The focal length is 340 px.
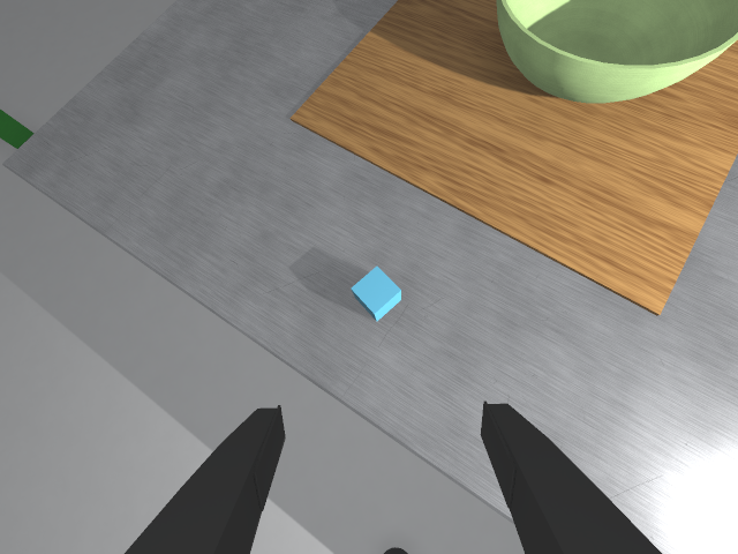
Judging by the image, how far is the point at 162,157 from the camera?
310 mm

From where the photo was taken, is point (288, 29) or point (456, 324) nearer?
point (456, 324)

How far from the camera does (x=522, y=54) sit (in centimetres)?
24.4

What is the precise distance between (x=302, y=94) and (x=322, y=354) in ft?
0.790

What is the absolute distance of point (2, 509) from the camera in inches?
41.31

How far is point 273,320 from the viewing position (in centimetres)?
24.9

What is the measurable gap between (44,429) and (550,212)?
157.1cm

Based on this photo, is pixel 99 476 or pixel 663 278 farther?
pixel 99 476

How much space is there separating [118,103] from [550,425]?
46.3cm

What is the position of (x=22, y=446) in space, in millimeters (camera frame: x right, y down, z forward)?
(-1119, 546, 1107)

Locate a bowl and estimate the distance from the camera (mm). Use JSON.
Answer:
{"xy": [614, 43], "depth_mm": 296}

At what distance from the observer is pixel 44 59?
1.740 metres

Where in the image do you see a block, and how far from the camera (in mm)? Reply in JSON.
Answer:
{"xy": [376, 293], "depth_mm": 224}

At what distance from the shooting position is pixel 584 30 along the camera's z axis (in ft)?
0.996

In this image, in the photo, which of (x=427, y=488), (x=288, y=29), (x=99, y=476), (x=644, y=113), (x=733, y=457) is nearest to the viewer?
(x=733, y=457)

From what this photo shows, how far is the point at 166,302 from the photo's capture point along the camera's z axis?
48.33 inches

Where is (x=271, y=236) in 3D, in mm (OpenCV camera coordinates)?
(-78, -33, 273)

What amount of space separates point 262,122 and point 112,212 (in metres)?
0.151

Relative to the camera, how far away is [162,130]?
321 mm
